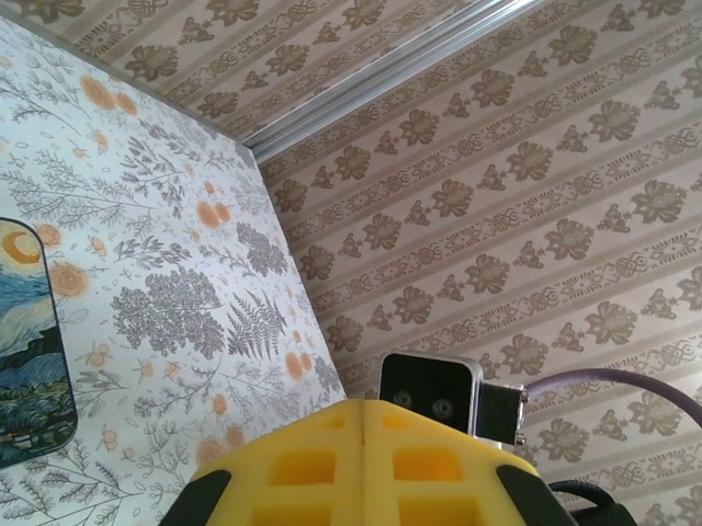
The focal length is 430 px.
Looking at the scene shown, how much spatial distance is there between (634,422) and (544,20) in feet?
2.124

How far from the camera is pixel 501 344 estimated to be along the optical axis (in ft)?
2.267

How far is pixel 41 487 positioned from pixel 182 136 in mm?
459

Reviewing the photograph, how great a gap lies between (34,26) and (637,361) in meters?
0.872

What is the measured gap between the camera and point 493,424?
0.583 feet

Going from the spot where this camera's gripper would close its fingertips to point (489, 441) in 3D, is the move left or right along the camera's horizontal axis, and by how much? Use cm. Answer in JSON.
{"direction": "right", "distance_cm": 5.4}

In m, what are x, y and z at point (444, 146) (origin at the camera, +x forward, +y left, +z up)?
(0.737, -0.155, 0.203)

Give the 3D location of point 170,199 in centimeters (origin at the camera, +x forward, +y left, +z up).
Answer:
(50.7, 21.9, 7.6)

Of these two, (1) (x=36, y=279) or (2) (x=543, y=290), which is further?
(2) (x=543, y=290)

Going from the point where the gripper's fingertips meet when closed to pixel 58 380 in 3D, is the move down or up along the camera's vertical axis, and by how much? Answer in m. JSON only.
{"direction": "down", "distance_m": 0.027}

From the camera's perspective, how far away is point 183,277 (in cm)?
46.7

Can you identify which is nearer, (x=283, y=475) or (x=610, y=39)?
(x=283, y=475)

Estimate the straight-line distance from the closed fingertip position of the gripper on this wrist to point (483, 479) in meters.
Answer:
0.037

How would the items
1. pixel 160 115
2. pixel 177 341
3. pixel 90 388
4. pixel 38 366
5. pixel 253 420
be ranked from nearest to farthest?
pixel 38 366, pixel 90 388, pixel 177 341, pixel 253 420, pixel 160 115

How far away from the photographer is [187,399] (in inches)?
15.72

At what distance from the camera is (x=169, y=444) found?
14.14 inches

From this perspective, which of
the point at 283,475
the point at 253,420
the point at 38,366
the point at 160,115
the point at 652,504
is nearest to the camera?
the point at 283,475

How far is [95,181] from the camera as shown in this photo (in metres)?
0.409

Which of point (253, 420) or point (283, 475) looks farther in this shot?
point (253, 420)

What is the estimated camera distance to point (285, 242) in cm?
76.2

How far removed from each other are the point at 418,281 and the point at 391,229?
10.3cm

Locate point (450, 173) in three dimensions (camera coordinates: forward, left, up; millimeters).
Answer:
(732, -164, 154)

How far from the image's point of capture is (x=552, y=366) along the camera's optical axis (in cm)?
66.6

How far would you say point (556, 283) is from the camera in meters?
0.670

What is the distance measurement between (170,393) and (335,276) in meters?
0.435

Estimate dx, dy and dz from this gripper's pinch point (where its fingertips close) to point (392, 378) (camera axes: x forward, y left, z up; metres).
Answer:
(0.101, -0.015, -0.018)

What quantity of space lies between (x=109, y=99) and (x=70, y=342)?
303 millimetres
